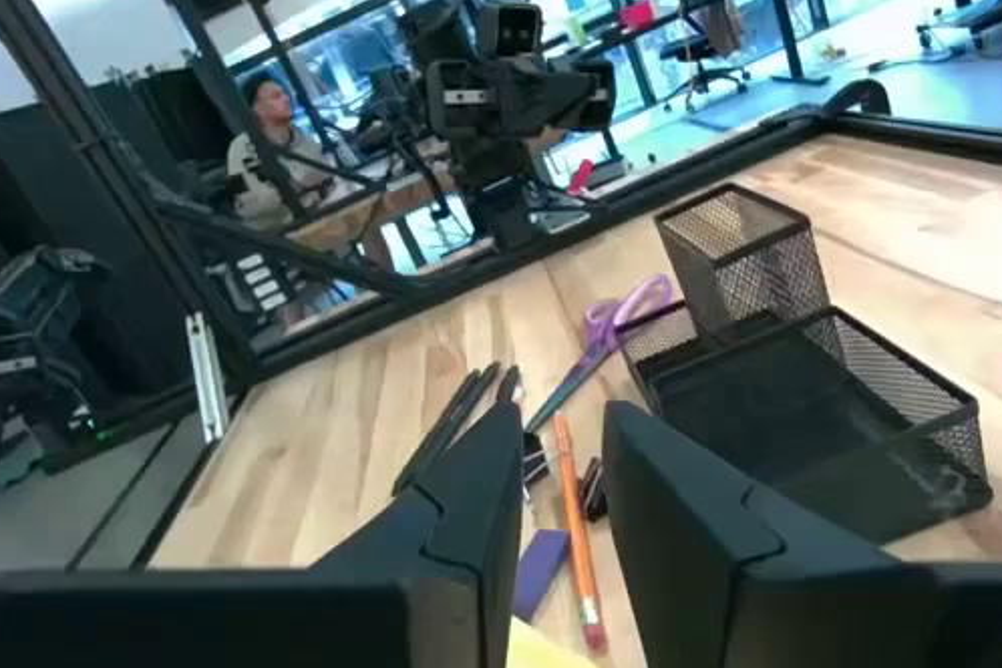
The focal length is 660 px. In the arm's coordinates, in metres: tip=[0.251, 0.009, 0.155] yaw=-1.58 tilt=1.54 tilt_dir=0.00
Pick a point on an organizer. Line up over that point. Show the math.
Organizer: at (797, 377)
Going straight down, the gripper lands: below the image
Error right in the image ~ 0.084 m
Error up in the image ~ 0.213 m
Image right, in the arm's axes = (cos(yaw), sin(yaw)) = (cos(-1.58), sin(-1.58)) = (-0.009, -1.000)
Image up, in the arm's axes = (-sin(yaw), cos(yaw)) = (1.000, -0.009)
Move = error right * image right + error up * image up = 0.084 * (-0.009, -1.000) + 0.213 * (1.000, -0.009) = (0.212, -0.086) m
Goal = tip + move = (0.251, 0.009) + (0.212, -0.086) = (0.463, -0.077) m
Distance to move = sqrt(0.212**2 + (-0.086)**2) = 0.229 m
Already lined up (within 0.02 m)? 0.229 >= 0.02, so no
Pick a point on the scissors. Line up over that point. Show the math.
Scissors: at (626, 312)
Going straight down, the gripper lands: below the image
Error right in the image ~ 0.017 m
Error up in the image ~ 0.402 m
Image right, in the arm's axes = (cos(yaw), sin(yaw)) = (cos(-1.58), sin(-1.58)) = (-0.009, -1.000)
Image up, in the arm's axes = (-sin(yaw), cos(yaw)) = (1.000, -0.009)
Move = error right * image right + error up * image up = 0.017 * (-0.009, -1.000) + 0.402 * (1.000, -0.009) = (0.402, -0.021) m
Goal = tip + move = (0.251, 0.009) + (0.402, -0.021) = (0.653, -0.012) m
Distance to move = sqrt(0.402**2 + (-0.021)**2) = 0.403 m
Already lined up (within 0.02 m)? 0.403 >= 0.02, so no
